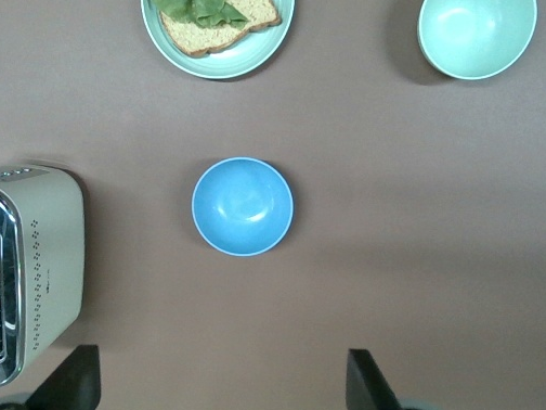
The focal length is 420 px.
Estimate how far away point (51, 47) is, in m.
0.584
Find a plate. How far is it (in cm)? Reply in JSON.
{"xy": [248, 53], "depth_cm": 56.3}
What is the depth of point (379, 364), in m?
0.649
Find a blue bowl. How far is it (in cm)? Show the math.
Pixel: (243, 197)
Edge pixels: (192, 206), (293, 206)
Span in the image = 293 − 192 = 101 px
Physical span ≈ 13.7 cm
Distance = focal length × physical span / span in the image = 420 × 13.7 / 101 = 57.0 cm
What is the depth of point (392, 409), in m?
0.114
